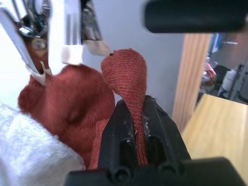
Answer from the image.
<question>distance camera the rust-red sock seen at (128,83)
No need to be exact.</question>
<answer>0.08 meters.</answer>
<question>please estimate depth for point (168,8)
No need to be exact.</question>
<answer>0.07 meters.</answer>
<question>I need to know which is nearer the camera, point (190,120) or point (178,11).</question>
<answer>Point (178,11).</answer>
